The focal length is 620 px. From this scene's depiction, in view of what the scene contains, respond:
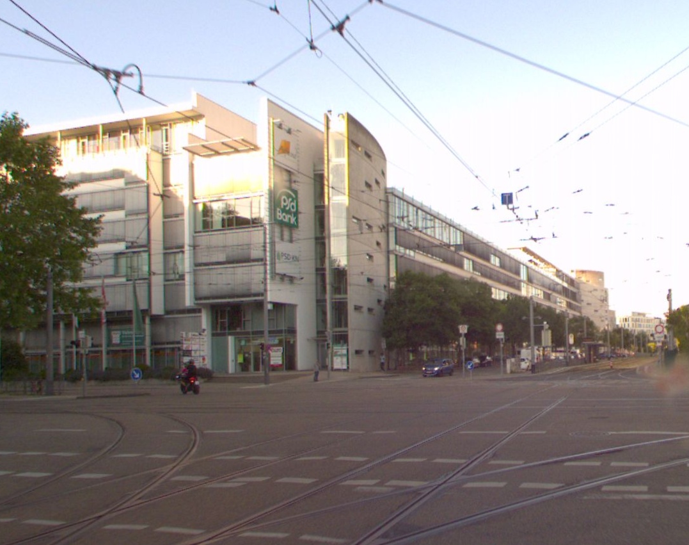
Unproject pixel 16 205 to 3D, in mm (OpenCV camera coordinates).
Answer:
(-16974, -3298, 41251)

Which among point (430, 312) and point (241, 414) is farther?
point (430, 312)

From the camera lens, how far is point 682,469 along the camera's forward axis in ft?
23.5

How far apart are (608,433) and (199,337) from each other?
48450 mm

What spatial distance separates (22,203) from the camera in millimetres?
40380

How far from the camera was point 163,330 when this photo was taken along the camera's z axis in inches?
2727

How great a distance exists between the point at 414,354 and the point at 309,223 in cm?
1709

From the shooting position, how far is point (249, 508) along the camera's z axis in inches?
277

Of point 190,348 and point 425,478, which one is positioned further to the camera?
point 190,348

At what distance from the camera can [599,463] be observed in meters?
8.07

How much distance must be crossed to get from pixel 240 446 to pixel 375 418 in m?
5.45

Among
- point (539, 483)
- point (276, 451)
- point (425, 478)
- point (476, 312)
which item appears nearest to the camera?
point (539, 483)

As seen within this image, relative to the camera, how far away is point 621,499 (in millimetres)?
5875

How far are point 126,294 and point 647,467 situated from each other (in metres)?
66.6

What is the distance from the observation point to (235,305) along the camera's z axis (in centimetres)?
6518

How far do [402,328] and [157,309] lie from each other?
2384 cm

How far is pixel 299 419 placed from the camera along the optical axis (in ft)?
57.8

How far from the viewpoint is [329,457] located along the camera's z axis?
33.6 ft

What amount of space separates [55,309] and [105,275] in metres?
28.4

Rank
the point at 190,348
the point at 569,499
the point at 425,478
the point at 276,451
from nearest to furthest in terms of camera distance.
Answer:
the point at 569,499 → the point at 425,478 → the point at 276,451 → the point at 190,348

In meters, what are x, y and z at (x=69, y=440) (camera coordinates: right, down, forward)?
(-5.57, 3.62, 15.07)

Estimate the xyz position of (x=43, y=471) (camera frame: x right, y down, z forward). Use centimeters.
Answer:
(-430, 301, 1068)

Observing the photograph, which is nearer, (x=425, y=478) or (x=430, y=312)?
(x=425, y=478)
